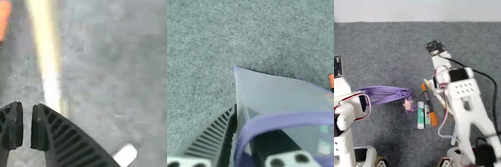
1. What's the camera depth reading for the pale stick at (x=44, y=31) in millimeters?
Around 216mm.
2. Which is farther out, pixel (x=133, y=3) or pixel (x=69, y=124)?
Pixel (x=133, y=3).
3. Pixel (x=152, y=118) — depth in millimeters?
Around 238mm.
4. Please tell me the depth of pixel (x=60, y=158) as seen from the camera. I need it in millimeters.
Around 100mm.
